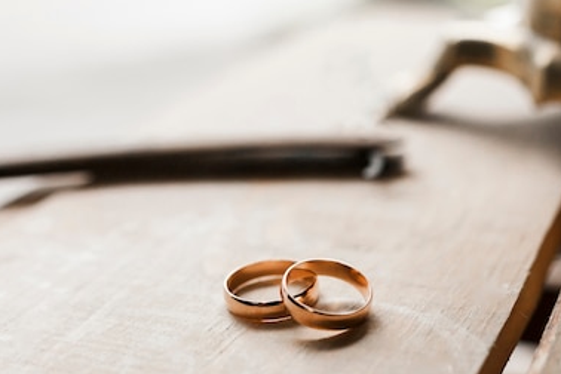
What distance separates the pair of gold ring near <296, 293> from the camera, in centimetres?
I'd say 31.5 centimetres.

what's the real distance the gold wedding ring near <267, 278> to the pair of gold ring near <296, 293>
Give it in centimetres.
Around 1.5 centimetres, point to point.

Please tell me the depth of the gold wedding ring near <267, 278> as seen from the camera. Give it in centimetres.
Approximately 32.7 centimetres.

I want to know how far point <336, 147> is from the camera. Give it in centimetres.
I'd estimate 38.7 centimetres.

For point <483, 144> and point <46, 327>, which is farther from the camera?
Point <483, 144> is more distant.

How much is the distance from point <336, 147> to point <193, 327>, in centimetres?
I'd say 10.1 centimetres.

